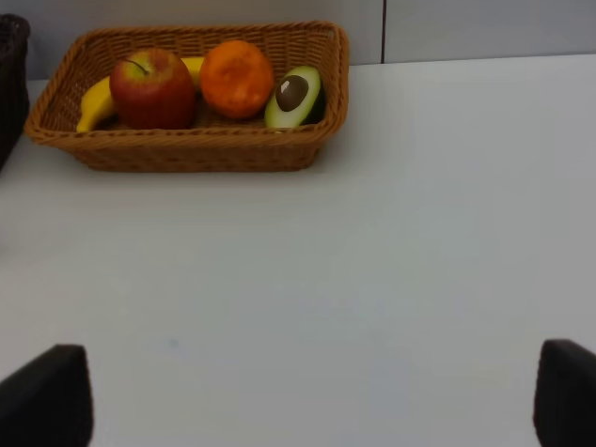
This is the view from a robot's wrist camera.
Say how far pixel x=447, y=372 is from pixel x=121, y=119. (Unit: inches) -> From pixel x=447, y=372 to pixel x=121, y=119 it is 15.9 in.
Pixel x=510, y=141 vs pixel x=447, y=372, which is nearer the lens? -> Comparing how far pixel x=510, y=141 and pixel x=447, y=372 are from the camera, the nearer is pixel x=447, y=372.
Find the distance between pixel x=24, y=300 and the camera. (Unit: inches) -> Pixel x=24, y=300 lies at roughly 18.5 in from the camera.
